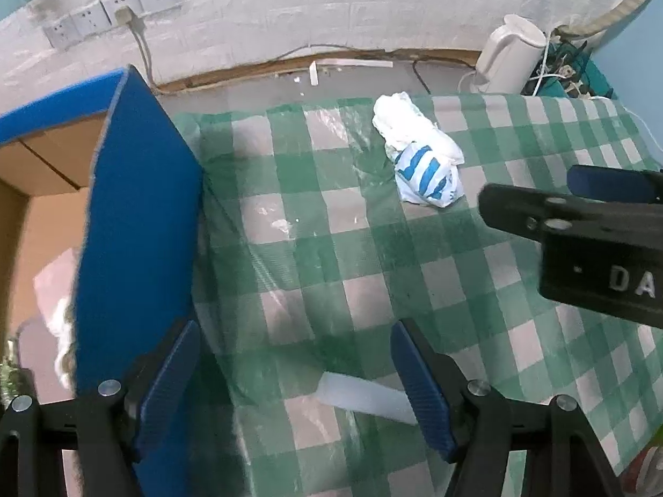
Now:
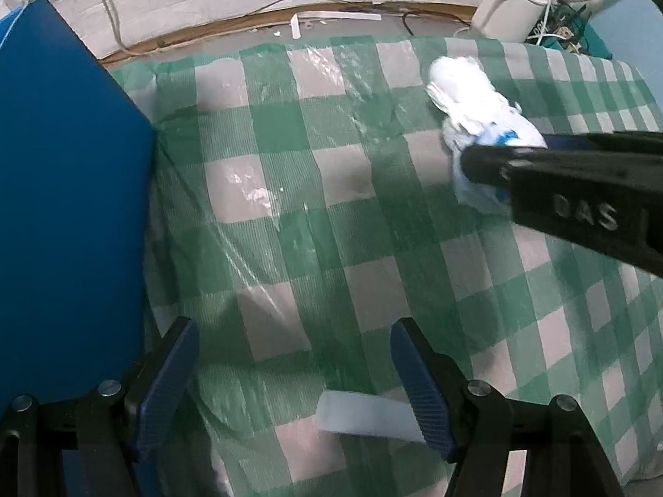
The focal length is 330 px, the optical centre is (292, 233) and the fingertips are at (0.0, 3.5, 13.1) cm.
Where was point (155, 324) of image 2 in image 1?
[197, 317]
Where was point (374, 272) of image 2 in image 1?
[365, 284]
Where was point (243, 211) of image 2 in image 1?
[268, 235]
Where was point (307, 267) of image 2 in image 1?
[314, 278]
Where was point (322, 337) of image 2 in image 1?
[323, 330]
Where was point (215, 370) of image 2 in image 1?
[240, 351]
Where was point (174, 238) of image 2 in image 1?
[215, 252]
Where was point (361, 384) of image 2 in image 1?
[353, 367]
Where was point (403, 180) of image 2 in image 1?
[392, 215]
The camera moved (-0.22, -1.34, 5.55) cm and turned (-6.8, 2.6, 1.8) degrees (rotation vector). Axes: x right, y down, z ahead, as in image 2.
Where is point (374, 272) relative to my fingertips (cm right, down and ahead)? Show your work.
Same point in image 1: (365, 284)
Lens distortion: small
Corrected for the turn = (365, 284) rotated by (6.8, -2.6, -1.8) degrees = (350, 242)
Parallax in y = 242 - 272 = -30 px
Pixels from centre = 242 - 233 = 9 px
Depth = (focal length × move down - pixels from centre × move ahead) / parallax = (330 × (-1.34) - 9 × 5.55) / (-30) = (-442.2 - 49.95) / (-30) = -492.15 / (-30) = 16.4 cm
Right of the camera = (x - centre x) × depth / focal length = (374 - 292) × 16.4 / 330 = 4.1 cm
Down from the camera = (y - centre y) × depth / focal length = (272 - 233) × 16.4 / 330 = 1.9 cm
From the fingertips = (right, down, depth) - fingertips = (4.1, 1.9, 16.4) - (0.0, 3.5, 13.1) = (4.1, -1.6, 3.3) cm
Between the fingers? no
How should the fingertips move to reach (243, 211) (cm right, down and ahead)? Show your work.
Same point in image 1: (268, 235)
Lens distortion: small
Corrected for the turn = (268, 235) rotated by (6.8, -2.6, -1.8) degrees = (252, 197)
Parallax in y = 197 - 211 = -14 px
Pixels from centre = 197 - 233 = -36 px
Depth = (focal length × move down - pixels from centre × move ahead) / parallax = (330 × (-1.34) - (-36) × 5.55) / (-14) = (-442.2 - (-199.8)) / (-14) = -242.4 / (-14) = 17.3 cm
Right of the camera = (x - centre x) × depth / focal length = (243 - 292) × 17.3 / 330 = -2.6 cm
Down from the camera = (y - centre y) × depth / focal length = (211 - 233) × 17.3 / 330 = -1.2 cm
From the fingertips = (right, down, depth) - fingertips = (-2.6, -1.2, 17.3) - (0.0, 3.5, 13.1) = (-2.6, -4.7, 4.2) cm
Between the fingers? no
